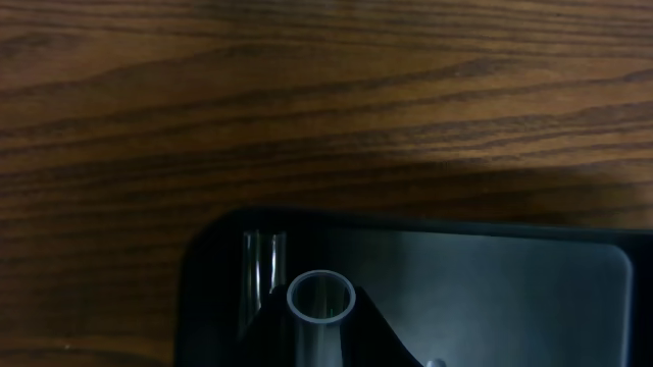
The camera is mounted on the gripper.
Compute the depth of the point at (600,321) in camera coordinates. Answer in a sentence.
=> The camera is separated from the point at (600,321) by 14.0 cm.
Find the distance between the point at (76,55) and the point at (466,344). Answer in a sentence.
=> The Euclidean distance from the point at (76,55) to the point at (466,344) measures 20.6 cm.
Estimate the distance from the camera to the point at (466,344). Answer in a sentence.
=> Along the camera's viewing axis, the point at (466,344) is 14.0 cm out.
